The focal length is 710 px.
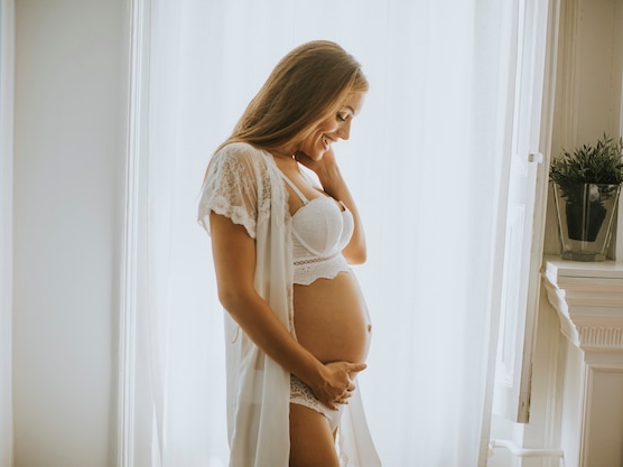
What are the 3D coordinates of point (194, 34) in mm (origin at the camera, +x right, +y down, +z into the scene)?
(-376, -642, 2308)

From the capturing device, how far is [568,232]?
2415 mm

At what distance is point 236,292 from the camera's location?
156 cm

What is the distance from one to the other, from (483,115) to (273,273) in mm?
1091

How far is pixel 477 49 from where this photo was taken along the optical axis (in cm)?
232

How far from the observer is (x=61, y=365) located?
2.47 meters

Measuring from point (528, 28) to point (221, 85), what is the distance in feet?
3.32

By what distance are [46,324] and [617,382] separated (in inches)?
75.1

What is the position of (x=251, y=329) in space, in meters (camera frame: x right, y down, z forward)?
(-0.13, 0.21, 1.57)

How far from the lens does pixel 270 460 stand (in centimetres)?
155

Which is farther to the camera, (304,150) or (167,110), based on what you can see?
(167,110)

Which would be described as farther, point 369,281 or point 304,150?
point 369,281

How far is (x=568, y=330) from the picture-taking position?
2403mm

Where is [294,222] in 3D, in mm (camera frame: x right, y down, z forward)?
(-39, -25, 1628)

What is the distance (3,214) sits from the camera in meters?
2.33

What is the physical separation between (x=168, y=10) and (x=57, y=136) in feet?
1.85

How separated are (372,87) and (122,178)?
2.85 ft

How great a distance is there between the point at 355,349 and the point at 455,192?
92 cm

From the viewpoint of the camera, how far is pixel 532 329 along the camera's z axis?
2274mm

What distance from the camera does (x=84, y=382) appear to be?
2483 mm
